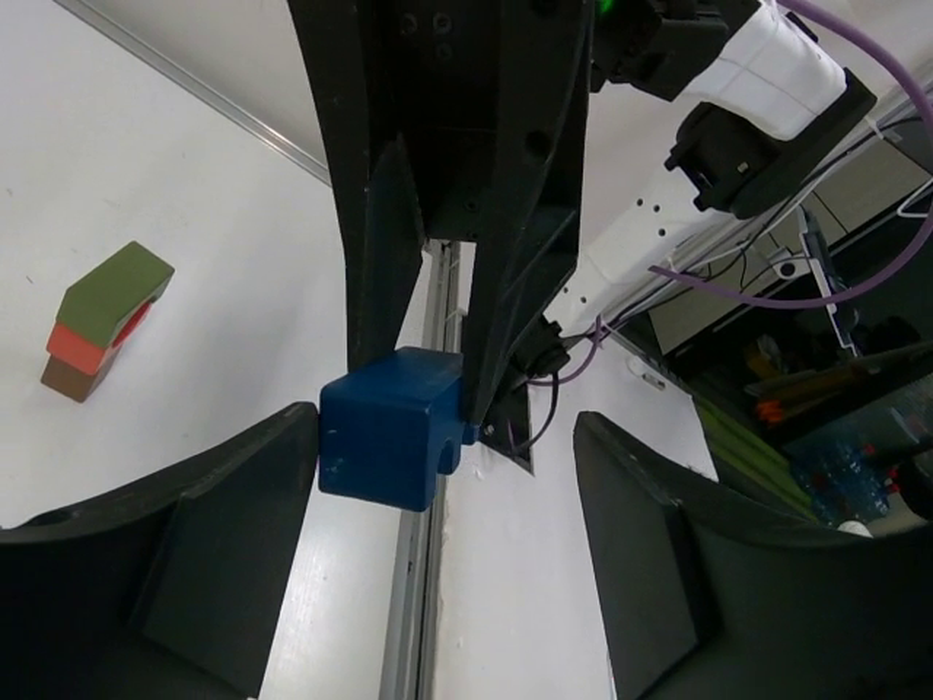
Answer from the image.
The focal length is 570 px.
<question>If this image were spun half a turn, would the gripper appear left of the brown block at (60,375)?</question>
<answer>yes</answer>
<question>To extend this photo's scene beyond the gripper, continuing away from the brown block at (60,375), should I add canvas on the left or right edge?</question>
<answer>right</answer>
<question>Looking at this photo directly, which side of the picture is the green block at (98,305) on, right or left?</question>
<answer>left</answer>
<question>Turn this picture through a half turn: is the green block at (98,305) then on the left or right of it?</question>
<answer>right</answer>
